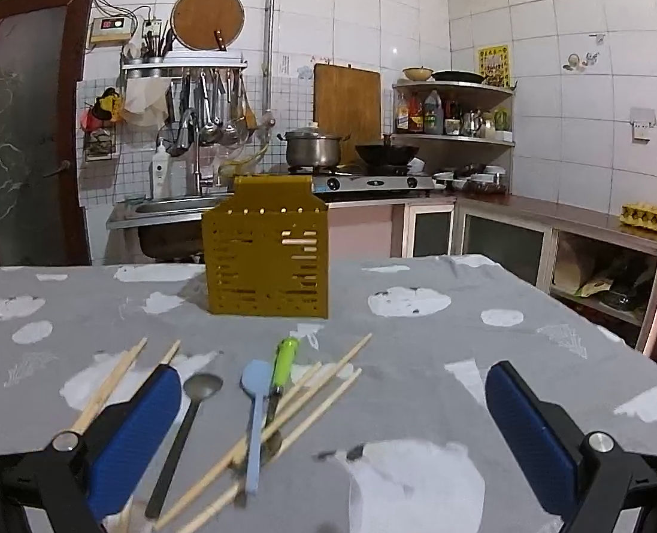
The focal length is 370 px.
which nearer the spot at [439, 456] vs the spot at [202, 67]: The spot at [439, 456]
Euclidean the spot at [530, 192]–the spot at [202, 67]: 6.1 ft
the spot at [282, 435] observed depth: 0.8 ft
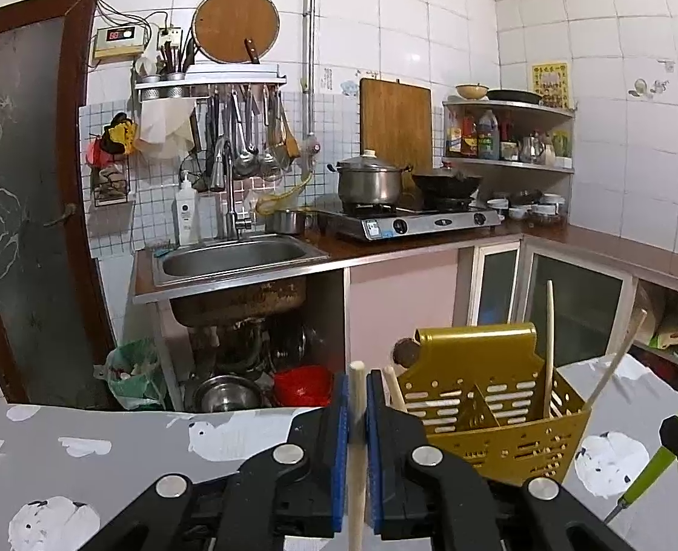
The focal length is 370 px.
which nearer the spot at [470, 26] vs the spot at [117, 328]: The spot at [117, 328]
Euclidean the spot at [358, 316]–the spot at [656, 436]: 3.2 ft
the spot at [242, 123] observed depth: 4.3 ft
